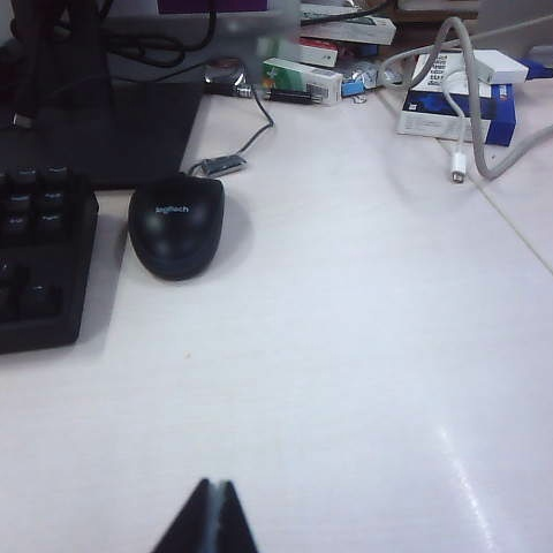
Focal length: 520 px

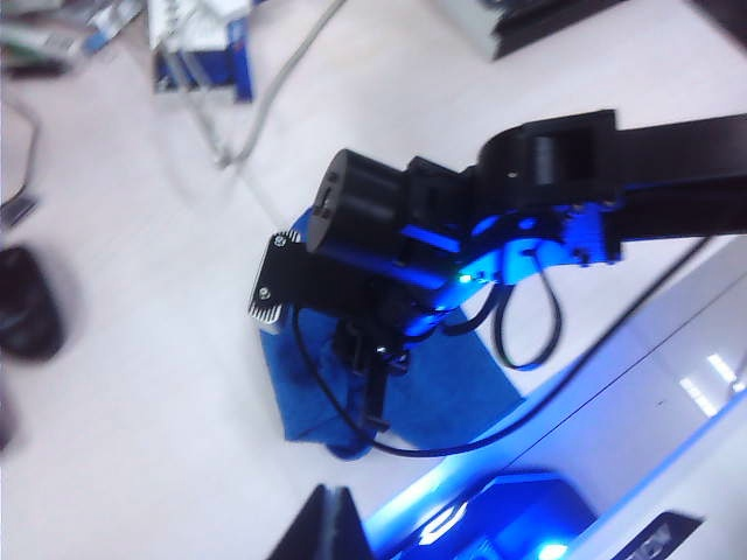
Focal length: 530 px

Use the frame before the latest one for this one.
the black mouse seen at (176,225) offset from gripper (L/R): left: 48 mm
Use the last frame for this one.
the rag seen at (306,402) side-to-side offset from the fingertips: left: 53 mm
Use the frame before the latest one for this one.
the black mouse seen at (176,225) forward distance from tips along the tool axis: 228 mm
